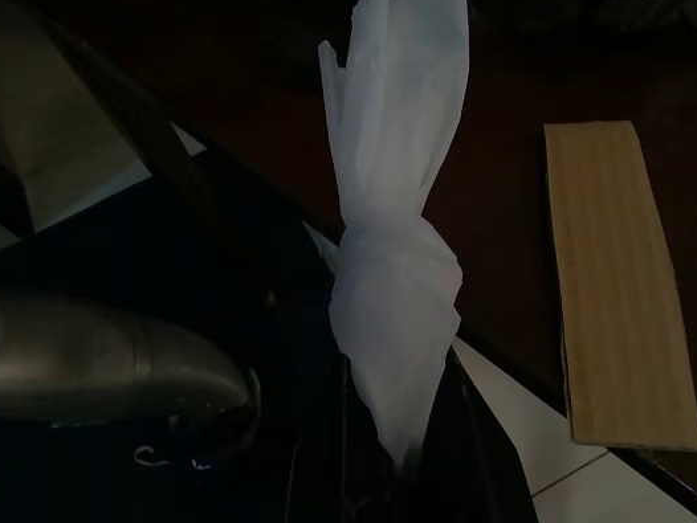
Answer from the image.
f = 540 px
How far from the camera would you say the wad located at (400, 217) is, in cm? Roughly is fine. Tell me briefly.
From where the picture was taken, the wad located at (400, 217) is about 9 cm away.
Could you tell me how far apart the wad located at (400, 217) and point (98, 384) really are, in cm? Roughly is fine. Tell me briefly.
As the crow flies, the wad located at (400, 217) to point (98, 384) is 36 cm.
Report the depth value at point (463, 370). Give it in cm. Roughly is fine. Tell me briefly.
Measured from the camera, point (463, 370) is 8 cm away.
Is point (680, 469) less than 14 cm away from where the picture was taken? Reply YES or NO.
NO
Between point (362, 329) and point (359, 505), what's the distance, in cm? Roughly is fine. Tell me briefly.
The segment joining point (362, 329) and point (359, 505) has a length of 2 cm.
How much further away from here is point (459, 105) than point (359, 505), in cm? Roughly is fine. Tell me briefly.
The camera's distance to point (459, 105) is greater than its distance to point (359, 505) by 4 cm.
